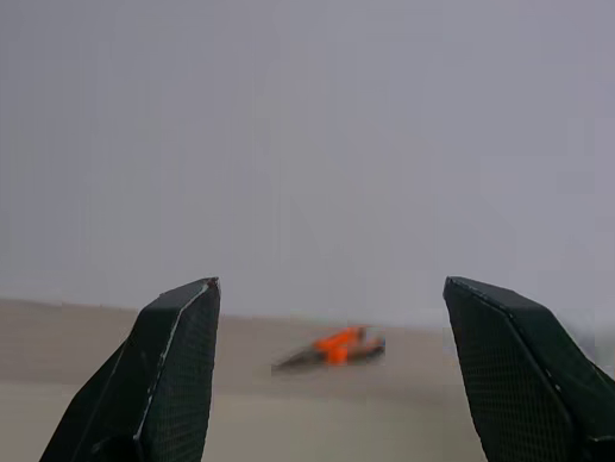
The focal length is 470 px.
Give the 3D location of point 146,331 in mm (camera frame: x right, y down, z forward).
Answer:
(-24, 15, 70)

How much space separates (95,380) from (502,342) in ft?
0.205

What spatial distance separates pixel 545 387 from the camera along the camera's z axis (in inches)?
2.51

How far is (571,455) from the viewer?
59 millimetres

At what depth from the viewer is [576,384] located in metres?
0.063

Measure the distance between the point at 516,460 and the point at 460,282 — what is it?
0.112ft

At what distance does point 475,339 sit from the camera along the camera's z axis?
0.288 feet

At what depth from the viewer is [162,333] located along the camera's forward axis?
0.228 feet

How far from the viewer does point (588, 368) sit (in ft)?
0.213

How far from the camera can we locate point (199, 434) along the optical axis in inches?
3.11

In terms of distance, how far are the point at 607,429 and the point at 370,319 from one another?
60.1 cm

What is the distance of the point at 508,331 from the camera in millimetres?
73

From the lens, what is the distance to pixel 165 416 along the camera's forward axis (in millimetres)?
64

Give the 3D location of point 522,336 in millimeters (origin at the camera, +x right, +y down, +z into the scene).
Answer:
(32, 16, 71)

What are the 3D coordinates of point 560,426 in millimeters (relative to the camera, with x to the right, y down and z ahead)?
(33, 25, 60)
